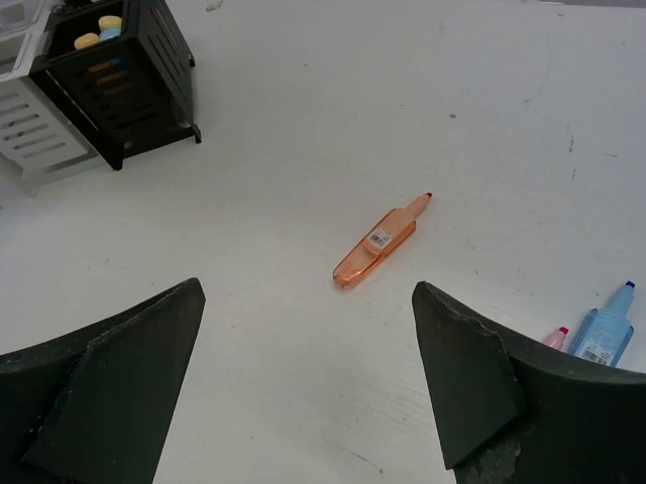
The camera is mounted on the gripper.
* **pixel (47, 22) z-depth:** 411 millimeters.
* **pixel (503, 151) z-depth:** 364 millimeters.
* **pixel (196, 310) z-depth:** 148 millimeters.
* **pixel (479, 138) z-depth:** 379 millimeters.
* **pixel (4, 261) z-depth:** 419 millimeters.
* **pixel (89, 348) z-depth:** 83 millimeters.
